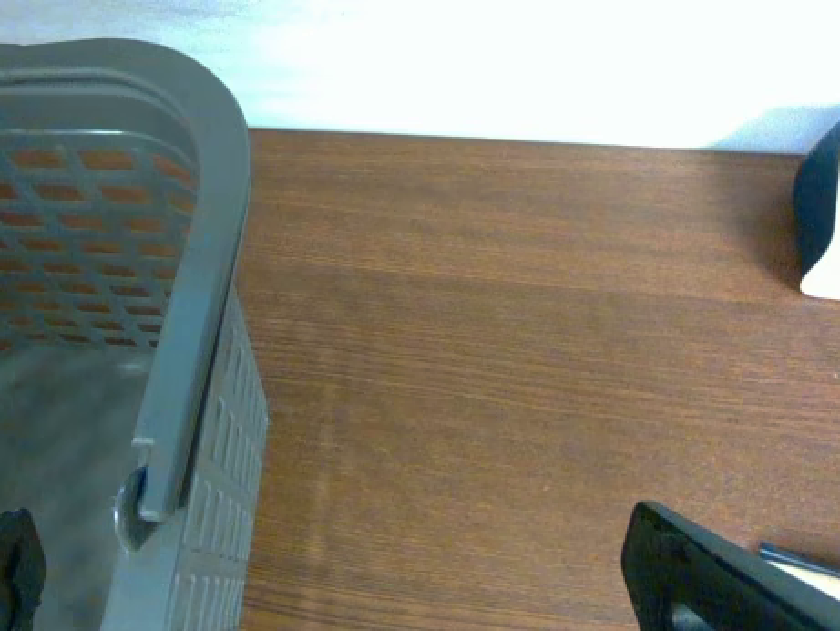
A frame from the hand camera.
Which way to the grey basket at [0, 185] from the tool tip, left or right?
Relative to the end effector, the grey basket at [0, 185] falls on the left.
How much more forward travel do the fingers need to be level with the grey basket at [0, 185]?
The approach depth from the fingertips to the grey basket at [0, 185] is about 263 mm.
